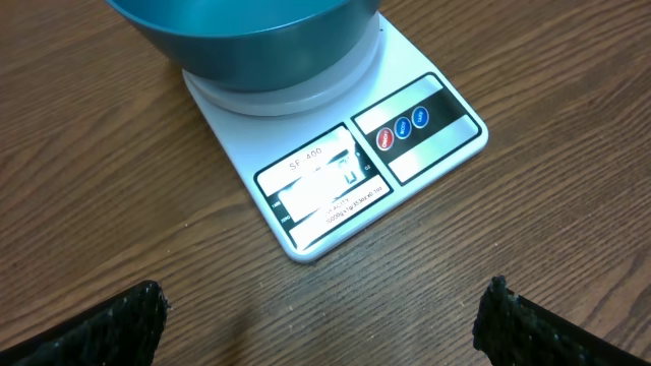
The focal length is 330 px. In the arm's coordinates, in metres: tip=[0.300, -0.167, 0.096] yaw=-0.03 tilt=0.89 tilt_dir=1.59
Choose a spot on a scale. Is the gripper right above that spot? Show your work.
Scale: at (342, 141)
Going straight down, the gripper lands at: (336, 318)
Gap right in the picture ≈ 0.005 m
Gap up in the picture ≈ 0.102 m
Picture right, in the arm's axes = (cos(yaw), sin(yaw)) = (cos(-0.03), sin(-0.03)) = (1.000, -0.030)
Picture up, in the arm's axes = (-sin(yaw), cos(yaw)) = (0.030, 1.000)
Move = gap right × picture right + gap up × picture up = 0.005 × (1.000, -0.030) + 0.102 × (0.030, 1.000) = (0.008, 0.102) m
Goal = tip + move = (0.300, -0.167) + (0.008, 0.102) = (0.308, -0.065) m
Length of the move = √(0.008² + 0.102²) = 0.102 m
Lined up (within 0.02 m)? 0.102 ≥ 0.02, so no
